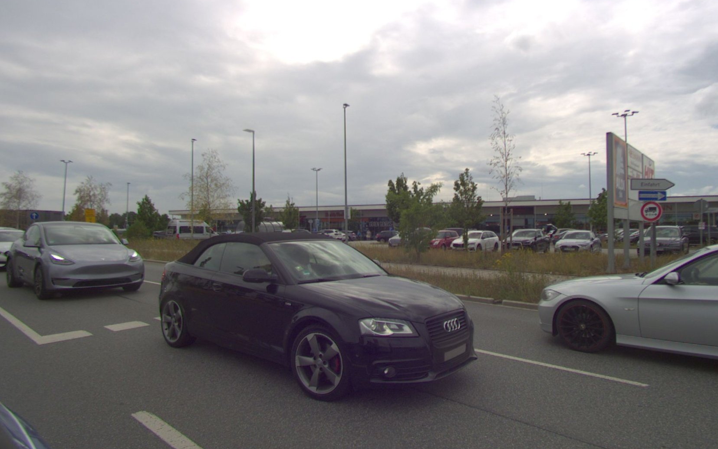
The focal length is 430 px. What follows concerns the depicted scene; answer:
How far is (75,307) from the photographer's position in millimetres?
8248

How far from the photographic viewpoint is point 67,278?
9013mm

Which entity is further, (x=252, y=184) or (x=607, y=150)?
(x=252, y=184)

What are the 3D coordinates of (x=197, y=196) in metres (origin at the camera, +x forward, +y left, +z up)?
(30.95, 11.42, 1.89)

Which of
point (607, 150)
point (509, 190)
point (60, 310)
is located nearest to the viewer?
point (60, 310)

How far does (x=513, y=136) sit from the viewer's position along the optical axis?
17.0 m

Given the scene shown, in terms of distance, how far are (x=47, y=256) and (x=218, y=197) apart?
23737 millimetres

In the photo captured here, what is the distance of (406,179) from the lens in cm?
2805

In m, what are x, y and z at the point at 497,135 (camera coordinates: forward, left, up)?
(17.49, -5.66, 3.53)

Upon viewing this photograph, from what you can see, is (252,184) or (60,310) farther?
(252,184)

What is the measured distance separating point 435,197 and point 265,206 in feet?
75.4

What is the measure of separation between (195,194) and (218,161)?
128 inches

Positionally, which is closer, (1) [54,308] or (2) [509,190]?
(1) [54,308]

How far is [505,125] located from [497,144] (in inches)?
32.7

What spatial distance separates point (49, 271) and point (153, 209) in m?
42.2

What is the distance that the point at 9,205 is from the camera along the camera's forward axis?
50.3 meters

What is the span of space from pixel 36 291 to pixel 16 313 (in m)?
1.79

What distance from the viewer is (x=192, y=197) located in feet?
104

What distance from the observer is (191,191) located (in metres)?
31.0

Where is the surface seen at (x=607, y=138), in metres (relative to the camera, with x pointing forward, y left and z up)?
(14.09, -8.24, 2.77)

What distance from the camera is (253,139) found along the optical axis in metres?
25.8

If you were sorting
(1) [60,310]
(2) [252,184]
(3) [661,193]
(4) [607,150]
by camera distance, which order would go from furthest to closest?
(2) [252,184] > (4) [607,150] > (3) [661,193] > (1) [60,310]

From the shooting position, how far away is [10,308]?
8.08 metres
